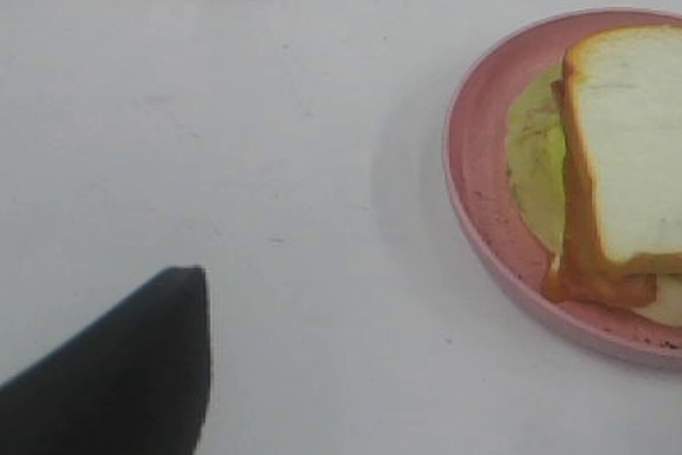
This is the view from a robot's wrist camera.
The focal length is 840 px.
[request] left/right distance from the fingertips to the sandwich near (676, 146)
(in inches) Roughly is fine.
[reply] 4 in right to line up with the sandwich near (676, 146).
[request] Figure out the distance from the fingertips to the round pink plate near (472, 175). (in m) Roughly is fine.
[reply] I'd put it at 0.31 m.
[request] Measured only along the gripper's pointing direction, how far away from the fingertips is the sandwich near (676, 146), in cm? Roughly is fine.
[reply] Around 25 cm to go.
